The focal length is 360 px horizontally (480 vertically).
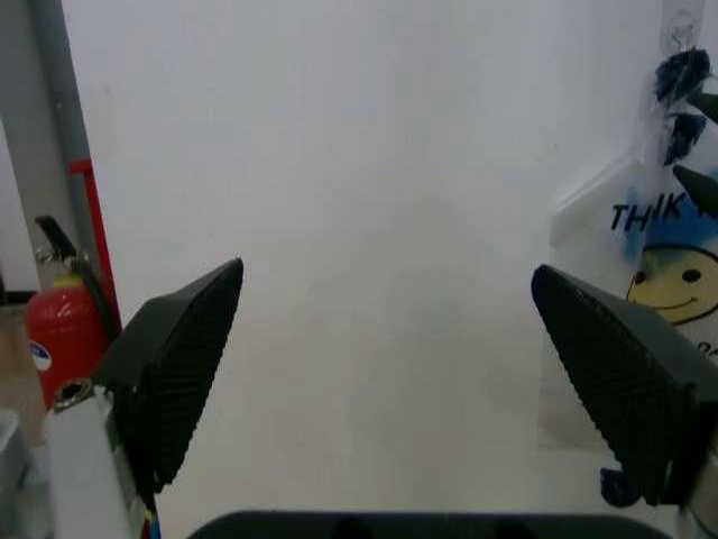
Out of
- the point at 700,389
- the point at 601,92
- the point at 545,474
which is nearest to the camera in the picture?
the point at 700,389

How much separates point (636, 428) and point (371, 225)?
1.429 feet

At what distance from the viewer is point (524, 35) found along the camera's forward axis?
442 mm

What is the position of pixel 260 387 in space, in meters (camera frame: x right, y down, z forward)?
(-0.154, 0.142, 0.585)

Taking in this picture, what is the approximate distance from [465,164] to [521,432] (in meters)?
0.307

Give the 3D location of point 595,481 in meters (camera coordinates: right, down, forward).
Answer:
(0.353, 0.235, 0.537)

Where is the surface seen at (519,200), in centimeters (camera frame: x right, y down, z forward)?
(21.4, -6.8, 47.9)

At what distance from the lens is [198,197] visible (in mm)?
541

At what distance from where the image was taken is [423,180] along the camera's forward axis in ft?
1.610

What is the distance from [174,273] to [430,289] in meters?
0.393

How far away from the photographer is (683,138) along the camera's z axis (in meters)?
0.434

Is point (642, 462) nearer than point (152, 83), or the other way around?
point (642, 462)

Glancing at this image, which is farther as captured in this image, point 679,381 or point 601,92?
point 601,92

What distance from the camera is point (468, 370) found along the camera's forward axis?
0.531m

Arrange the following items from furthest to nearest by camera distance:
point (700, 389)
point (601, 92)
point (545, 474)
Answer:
1. point (545, 474)
2. point (601, 92)
3. point (700, 389)

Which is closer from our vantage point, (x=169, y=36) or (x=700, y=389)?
(x=700, y=389)

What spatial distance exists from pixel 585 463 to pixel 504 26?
1.548 feet

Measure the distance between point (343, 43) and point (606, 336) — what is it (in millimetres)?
453

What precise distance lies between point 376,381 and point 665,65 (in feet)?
1.527

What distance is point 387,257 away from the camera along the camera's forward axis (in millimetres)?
517

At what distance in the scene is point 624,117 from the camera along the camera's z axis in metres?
0.444

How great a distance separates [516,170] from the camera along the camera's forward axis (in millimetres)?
472

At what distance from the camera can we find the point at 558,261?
1.588 ft
